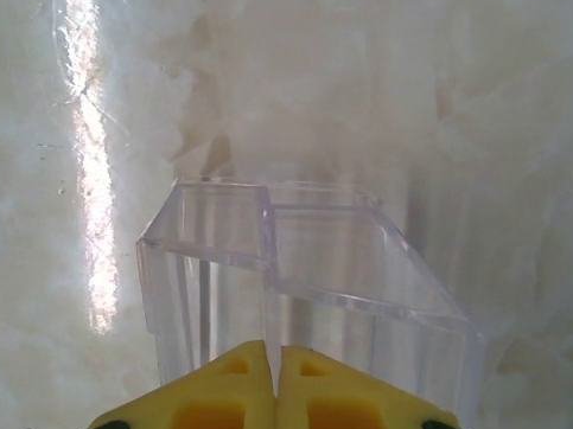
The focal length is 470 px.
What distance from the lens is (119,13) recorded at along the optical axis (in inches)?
5.58

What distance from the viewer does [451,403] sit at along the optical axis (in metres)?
0.16

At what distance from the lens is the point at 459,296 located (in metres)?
0.15

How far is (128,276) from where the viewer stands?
164 mm

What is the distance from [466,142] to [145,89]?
0.331 feet

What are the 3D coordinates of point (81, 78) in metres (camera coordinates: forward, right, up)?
(0.148, -0.067, 0.044)

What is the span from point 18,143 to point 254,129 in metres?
0.08

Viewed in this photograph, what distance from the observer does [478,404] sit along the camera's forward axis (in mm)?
159

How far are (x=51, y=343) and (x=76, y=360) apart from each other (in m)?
0.01

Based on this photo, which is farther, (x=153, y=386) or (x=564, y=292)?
(x=153, y=386)

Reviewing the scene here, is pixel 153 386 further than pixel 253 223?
Yes

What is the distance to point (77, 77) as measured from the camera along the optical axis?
14.9 centimetres

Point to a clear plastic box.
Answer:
[347, 261]

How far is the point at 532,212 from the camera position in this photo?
14.2 cm

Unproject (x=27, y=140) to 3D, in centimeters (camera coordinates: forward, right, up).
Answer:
(15.6, -8.9, 2.5)

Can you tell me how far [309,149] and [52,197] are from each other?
9.1 cm

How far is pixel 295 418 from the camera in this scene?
66 mm
